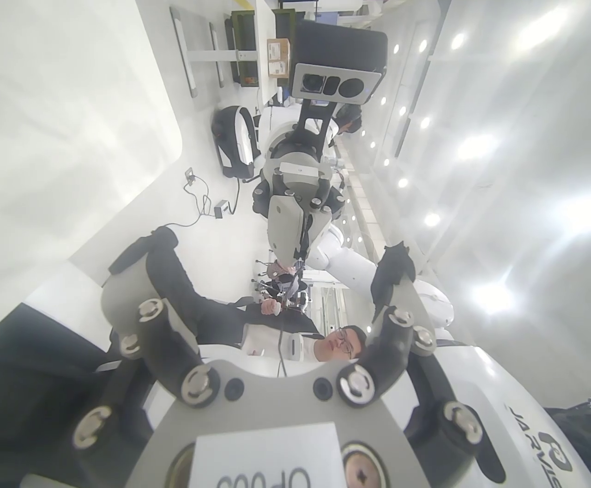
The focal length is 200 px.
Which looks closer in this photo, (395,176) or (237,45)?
(237,45)

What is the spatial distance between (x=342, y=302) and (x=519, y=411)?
4.82 metres

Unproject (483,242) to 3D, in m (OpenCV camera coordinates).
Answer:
(3.450, -0.001, 3.574)

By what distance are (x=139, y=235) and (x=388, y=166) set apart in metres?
5.90

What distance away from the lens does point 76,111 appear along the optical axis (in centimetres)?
26.4

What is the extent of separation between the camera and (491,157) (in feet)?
11.18

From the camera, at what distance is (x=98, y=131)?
0.961ft

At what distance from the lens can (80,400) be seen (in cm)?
47.4

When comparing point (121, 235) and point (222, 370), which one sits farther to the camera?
point (121, 235)

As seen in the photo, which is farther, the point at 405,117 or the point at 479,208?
the point at 405,117

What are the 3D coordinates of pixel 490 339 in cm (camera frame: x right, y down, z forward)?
(347.7, 163.9, 347.1)

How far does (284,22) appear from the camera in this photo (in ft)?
7.26

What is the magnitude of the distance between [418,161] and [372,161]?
1.52 meters

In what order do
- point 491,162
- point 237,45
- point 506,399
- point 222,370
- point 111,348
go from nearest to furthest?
1. point 222,370
2. point 506,399
3. point 111,348
4. point 237,45
5. point 491,162

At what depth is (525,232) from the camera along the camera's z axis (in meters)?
3.07

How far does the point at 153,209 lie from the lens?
4.422ft

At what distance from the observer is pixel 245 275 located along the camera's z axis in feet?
10.85

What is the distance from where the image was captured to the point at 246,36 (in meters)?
2.25

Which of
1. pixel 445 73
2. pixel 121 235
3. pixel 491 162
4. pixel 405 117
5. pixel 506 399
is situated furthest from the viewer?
pixel 405 117

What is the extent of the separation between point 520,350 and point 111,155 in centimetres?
510.6

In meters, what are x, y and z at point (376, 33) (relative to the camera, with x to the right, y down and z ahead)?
(0.062, -0.139, 0.137)

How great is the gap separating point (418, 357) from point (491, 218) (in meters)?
4.84

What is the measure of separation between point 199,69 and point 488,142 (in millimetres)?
4437
